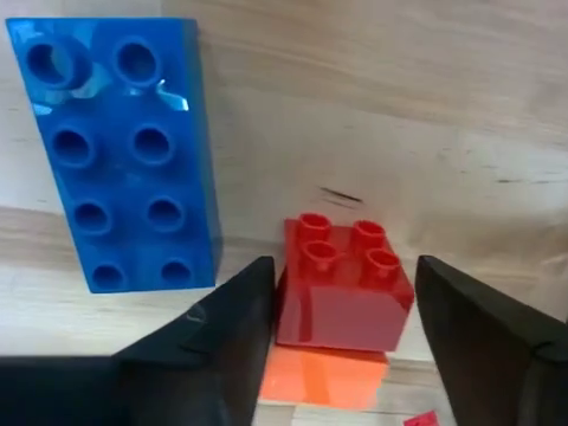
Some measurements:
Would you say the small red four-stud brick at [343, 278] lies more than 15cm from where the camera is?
No
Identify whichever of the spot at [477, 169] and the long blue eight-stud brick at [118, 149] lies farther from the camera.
The spot at [477, 169]
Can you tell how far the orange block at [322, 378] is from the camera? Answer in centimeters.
10.1cm
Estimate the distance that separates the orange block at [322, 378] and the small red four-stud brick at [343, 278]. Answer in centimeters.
2.9cm
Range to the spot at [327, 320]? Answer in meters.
0.093m
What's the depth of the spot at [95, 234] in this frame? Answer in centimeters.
9.3cm
